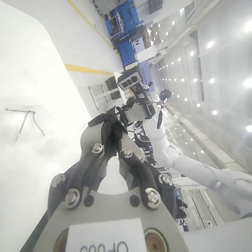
Compare the depth of the spot at x=220, y=58 and the white label near x=105, y=235. Which is farther? Answer in JSON.

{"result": "spot at x=220, y=58"}

what is distance of the spot at x=161, y=202 to the camera
[millimeters] Answer in JSON.

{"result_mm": 64}

Where along the depth axis is the spot at x=94, y=245, counting from the camera, in millimeters? Answer in JSON.

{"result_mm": 43}

